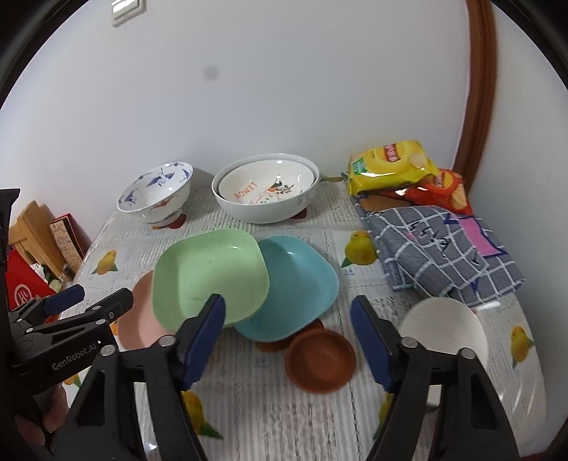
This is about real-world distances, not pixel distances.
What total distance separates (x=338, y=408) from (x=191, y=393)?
0.165 meters

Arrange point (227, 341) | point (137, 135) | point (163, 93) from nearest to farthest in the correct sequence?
point (227, 341), point (163, 93), point (137, 135)

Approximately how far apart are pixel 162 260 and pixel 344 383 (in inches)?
10.25

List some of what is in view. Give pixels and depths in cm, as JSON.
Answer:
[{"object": "green plate", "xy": [207, 273], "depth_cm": 27.1}, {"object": "blue plate", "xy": [294, 283], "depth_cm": 28.7}]

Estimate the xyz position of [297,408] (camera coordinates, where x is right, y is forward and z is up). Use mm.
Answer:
(9, 181, -175)

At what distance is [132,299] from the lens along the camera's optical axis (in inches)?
5.80

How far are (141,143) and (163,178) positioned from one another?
0.111 meters

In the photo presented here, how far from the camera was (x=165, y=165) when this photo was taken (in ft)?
1.408

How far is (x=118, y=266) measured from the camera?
0.326 meters

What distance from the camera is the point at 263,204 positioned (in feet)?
1.024

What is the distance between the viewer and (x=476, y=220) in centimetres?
30.7

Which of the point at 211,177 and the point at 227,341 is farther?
the point at 211,177

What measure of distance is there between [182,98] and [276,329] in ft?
1.516

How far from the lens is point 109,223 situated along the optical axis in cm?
42.5

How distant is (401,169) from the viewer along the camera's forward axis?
1.142ft

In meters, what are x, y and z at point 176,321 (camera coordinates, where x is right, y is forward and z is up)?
(-0.124, 0.209, -0.089)

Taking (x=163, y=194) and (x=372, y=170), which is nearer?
(x=372, y=170)

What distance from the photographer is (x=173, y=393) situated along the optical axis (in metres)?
0.048
